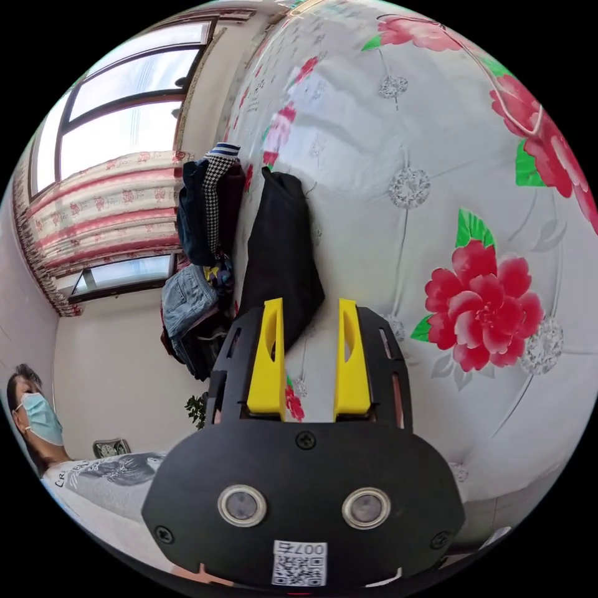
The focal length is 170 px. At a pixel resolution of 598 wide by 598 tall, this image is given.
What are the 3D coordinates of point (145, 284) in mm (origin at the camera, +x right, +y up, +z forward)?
(-1656, 239, 1424)

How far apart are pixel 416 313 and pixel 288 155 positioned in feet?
0.989

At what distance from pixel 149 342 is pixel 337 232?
2355 mm

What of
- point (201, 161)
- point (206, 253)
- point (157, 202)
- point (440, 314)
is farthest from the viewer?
point (157, 202)

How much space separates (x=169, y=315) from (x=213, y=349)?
0.438 m

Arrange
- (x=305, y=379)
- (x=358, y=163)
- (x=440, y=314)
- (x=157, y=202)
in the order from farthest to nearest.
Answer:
(x=157, y=202) > (x=305, y=379) > (x=358, y=163) > (x=440, y=314)

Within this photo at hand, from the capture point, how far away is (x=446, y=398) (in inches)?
3.58

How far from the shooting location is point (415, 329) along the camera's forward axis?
11.6 centimetres

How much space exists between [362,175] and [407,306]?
0.123m

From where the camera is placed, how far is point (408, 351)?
0.397 ft

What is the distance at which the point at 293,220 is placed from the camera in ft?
0.648

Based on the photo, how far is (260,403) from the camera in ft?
0.200

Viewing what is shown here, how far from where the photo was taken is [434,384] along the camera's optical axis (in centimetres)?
10.1

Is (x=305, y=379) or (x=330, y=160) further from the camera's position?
(x=305, y=379)

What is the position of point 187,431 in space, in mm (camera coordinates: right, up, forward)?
(-1154, -1265, 1284)

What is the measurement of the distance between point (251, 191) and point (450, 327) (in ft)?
1.606

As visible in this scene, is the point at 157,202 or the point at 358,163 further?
the point at 157,202

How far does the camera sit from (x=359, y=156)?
12.6cm

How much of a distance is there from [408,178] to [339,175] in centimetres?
8.1

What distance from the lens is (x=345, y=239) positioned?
0.164m

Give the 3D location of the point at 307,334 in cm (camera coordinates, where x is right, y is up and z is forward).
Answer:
(1.0, -3.8, 24.4)

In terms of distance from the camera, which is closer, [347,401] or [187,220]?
[347,401]

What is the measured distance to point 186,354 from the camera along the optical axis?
965 mm
